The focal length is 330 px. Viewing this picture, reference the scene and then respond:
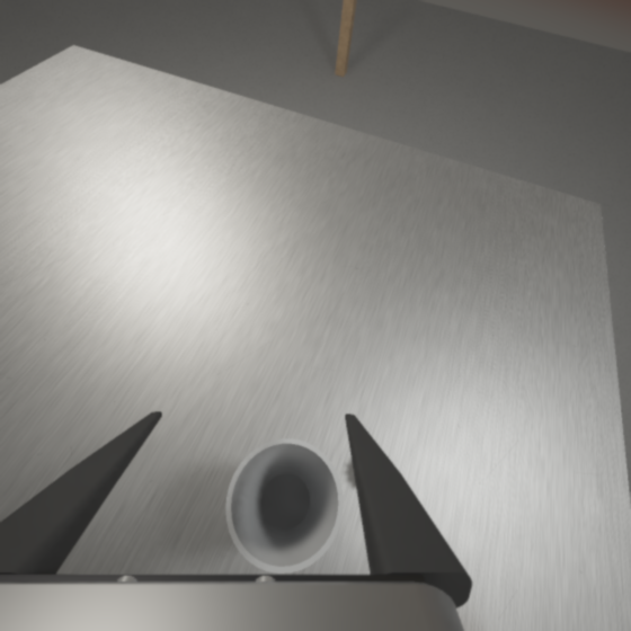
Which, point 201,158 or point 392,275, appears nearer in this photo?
point 392,275

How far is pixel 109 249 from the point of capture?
0.419 m

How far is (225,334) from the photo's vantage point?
0.373 metres

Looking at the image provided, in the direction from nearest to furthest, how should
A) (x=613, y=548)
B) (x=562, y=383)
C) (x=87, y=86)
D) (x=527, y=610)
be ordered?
(x=527, y=610) → (x=613, y=548) → (x=562, y=383) → (x=87, y=86)

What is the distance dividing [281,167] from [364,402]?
39.2cm

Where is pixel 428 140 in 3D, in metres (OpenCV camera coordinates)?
(0.732, -1.133, 2.107)

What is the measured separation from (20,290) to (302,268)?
1.089 ft

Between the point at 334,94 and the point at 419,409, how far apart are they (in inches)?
100.92

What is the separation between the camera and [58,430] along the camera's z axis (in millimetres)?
310

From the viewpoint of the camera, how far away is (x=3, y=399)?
0.320 m

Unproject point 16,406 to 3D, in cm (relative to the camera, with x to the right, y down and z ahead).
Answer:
(-29.2, 8.8, 31.8)

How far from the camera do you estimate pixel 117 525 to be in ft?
0.910

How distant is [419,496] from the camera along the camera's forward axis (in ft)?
1.004

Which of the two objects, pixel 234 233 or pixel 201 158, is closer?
pixel 234 233

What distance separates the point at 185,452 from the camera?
309mm

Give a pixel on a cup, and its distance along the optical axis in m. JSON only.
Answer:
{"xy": [284, 506], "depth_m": 0.290}

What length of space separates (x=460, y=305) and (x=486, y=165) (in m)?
2.046

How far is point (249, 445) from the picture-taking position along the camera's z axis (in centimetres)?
31.6
